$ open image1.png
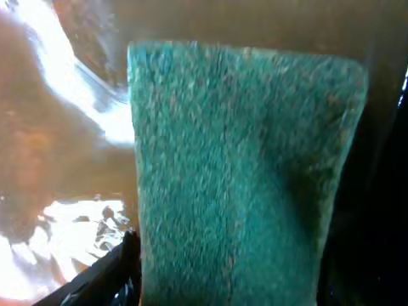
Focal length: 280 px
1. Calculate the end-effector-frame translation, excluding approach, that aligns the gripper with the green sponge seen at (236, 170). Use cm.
right 0.3 cm and up 3.8 cm
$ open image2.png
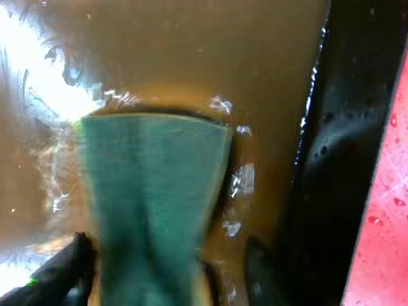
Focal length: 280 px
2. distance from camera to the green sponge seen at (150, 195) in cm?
about 9.7 cm
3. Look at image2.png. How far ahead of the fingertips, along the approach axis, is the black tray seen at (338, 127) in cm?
about 1.5 cm
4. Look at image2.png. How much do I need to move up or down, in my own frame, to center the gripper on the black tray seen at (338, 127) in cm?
up 4.0 cm
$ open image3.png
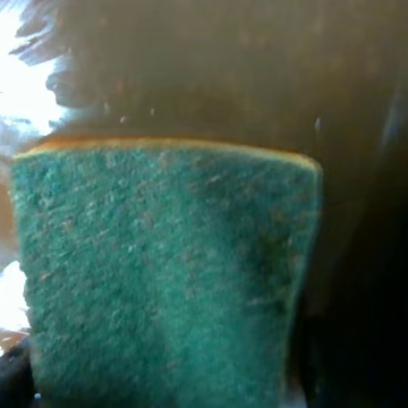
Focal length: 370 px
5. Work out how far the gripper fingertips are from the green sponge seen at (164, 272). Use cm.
about 3.2 cm
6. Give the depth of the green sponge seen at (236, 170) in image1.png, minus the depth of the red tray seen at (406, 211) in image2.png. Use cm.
-4.7 cm
